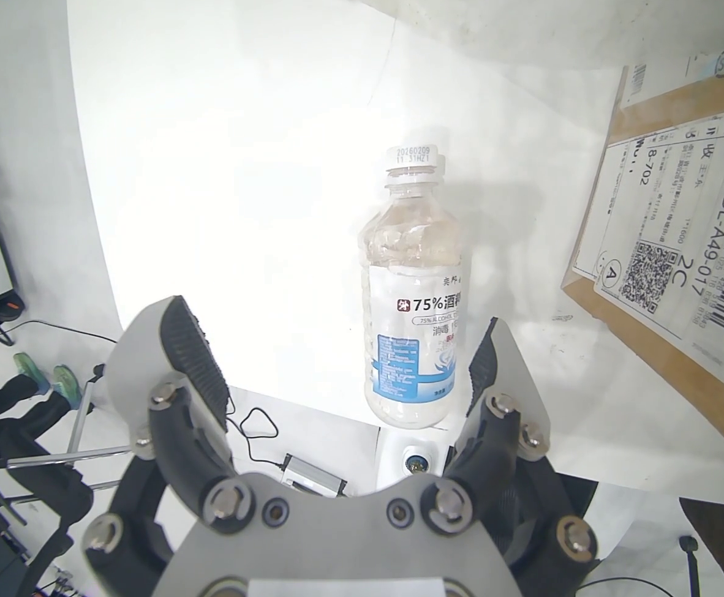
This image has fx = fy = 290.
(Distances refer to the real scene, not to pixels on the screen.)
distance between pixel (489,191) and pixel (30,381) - 229.7 cm.
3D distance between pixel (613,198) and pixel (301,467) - 129.1 cm.
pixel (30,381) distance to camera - 136.4 cm.
